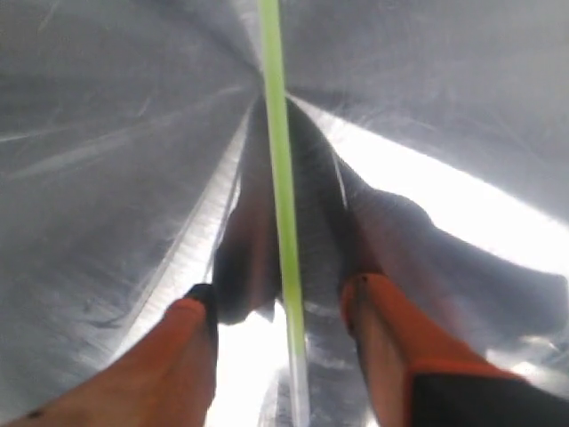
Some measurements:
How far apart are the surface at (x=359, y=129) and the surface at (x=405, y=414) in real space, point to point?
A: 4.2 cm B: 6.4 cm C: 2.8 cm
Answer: B: 6.4 cm
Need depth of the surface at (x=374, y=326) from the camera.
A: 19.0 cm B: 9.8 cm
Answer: B: 9.8 cm
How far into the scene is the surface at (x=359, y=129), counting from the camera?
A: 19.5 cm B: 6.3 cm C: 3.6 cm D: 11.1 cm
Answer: D: 11.1 cm
